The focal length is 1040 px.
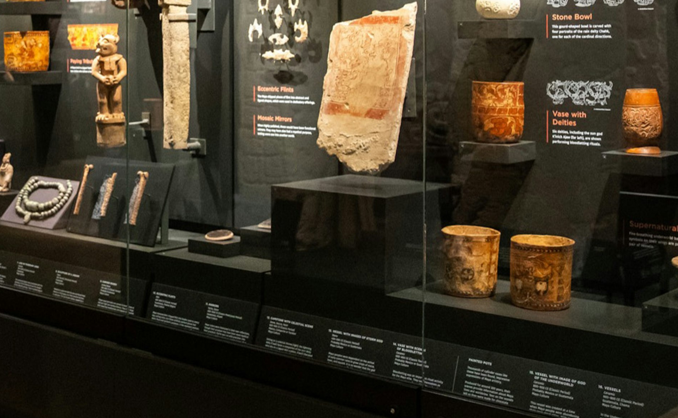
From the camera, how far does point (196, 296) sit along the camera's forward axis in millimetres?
3649

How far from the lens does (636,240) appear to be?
275 cm

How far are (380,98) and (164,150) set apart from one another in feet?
3.26

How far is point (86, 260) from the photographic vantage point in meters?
4.05

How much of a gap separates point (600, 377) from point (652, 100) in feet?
2.38

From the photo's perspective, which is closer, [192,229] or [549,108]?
[549,108]

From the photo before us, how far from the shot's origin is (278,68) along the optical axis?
3.40 metres

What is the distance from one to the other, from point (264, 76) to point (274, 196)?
0.40 m

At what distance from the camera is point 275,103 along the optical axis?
343 cm

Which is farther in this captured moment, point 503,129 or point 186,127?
point 186,127

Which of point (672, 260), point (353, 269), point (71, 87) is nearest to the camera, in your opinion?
point (672, 260)

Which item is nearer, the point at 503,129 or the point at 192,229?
the point at 503,129

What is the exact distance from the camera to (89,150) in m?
4.05

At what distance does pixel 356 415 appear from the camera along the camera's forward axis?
319 cm

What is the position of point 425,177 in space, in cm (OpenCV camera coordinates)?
(25, -9, 304)

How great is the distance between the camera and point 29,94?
4367mm

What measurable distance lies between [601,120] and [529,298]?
519 millimetres

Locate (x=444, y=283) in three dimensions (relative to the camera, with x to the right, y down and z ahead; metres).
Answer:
(0.30, 0.21, 3.04)

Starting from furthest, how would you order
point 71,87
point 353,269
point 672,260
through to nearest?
1. point 71,87
2. point 353,269
3. point 672,260

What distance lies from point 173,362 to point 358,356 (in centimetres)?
78

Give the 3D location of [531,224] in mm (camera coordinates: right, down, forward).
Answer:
(523, 39, 2900)

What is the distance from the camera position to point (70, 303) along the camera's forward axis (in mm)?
4080

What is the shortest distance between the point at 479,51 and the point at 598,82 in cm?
34
